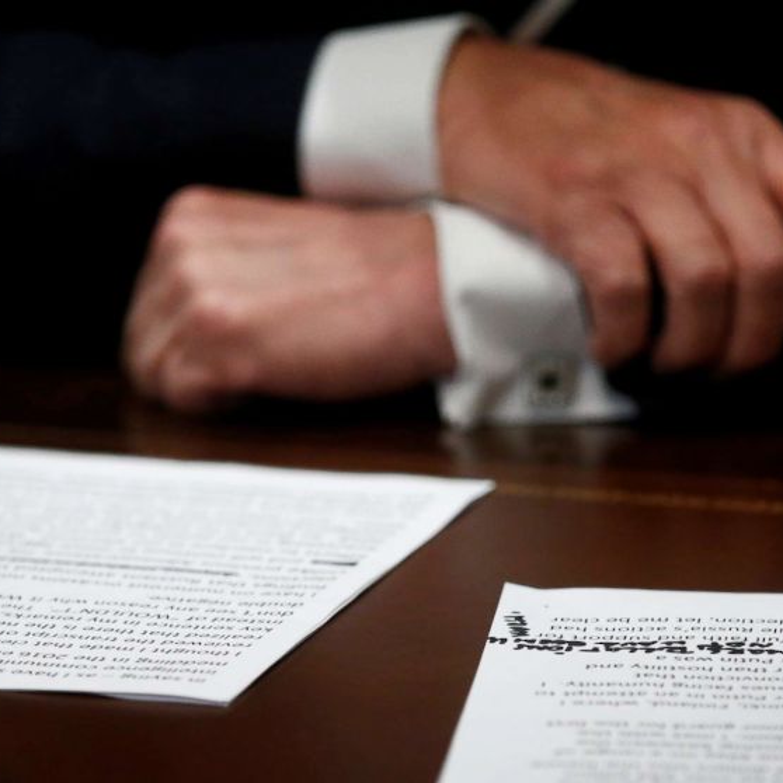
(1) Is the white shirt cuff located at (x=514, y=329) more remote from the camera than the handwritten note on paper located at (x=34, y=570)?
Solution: Yes
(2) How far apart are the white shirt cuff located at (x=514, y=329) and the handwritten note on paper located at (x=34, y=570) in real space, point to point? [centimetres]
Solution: ~28.0 centimetres
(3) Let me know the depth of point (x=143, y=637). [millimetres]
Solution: ~745 millimetres
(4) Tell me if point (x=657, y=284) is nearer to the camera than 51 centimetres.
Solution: No
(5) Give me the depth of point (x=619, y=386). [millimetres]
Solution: ~1004 millimetres
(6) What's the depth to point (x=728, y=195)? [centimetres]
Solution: ~98.4 centimetres
